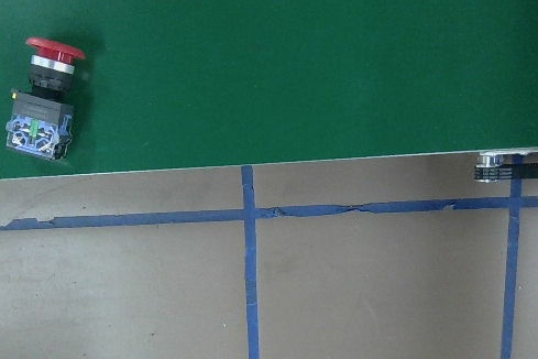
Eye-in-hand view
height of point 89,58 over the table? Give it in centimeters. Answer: 6.7
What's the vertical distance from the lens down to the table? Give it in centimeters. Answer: 45.0
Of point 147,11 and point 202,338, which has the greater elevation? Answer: point 147,11
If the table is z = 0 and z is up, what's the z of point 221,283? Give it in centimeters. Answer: 0.0
